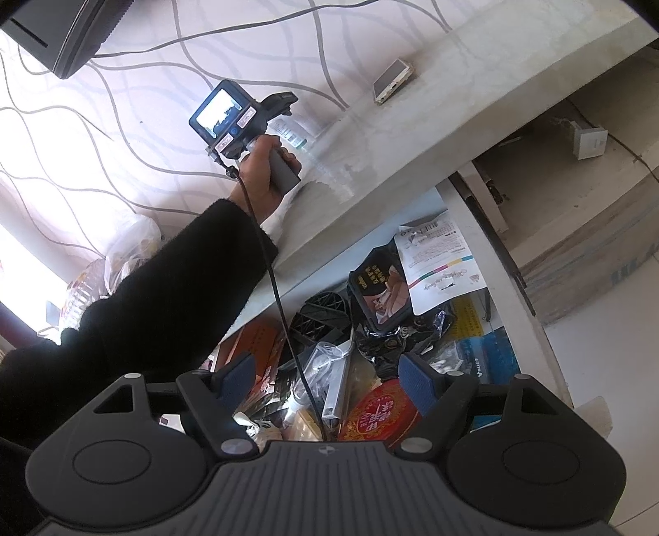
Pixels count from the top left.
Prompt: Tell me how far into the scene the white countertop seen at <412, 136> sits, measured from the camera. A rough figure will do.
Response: About 24cm from the camera.

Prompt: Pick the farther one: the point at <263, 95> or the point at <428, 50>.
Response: My answer is the point at <263, 95>.

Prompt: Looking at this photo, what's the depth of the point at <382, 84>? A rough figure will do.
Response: I'd say 39cm.

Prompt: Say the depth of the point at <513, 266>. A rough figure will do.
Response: The point at <513, 266> sits about 19cm away.

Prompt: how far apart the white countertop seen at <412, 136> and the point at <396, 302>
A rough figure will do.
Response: The distance is about 15cm.

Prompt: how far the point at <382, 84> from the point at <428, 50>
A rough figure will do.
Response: They're about 13cm apart.

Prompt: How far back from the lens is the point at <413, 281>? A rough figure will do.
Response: It's about 26cm away.

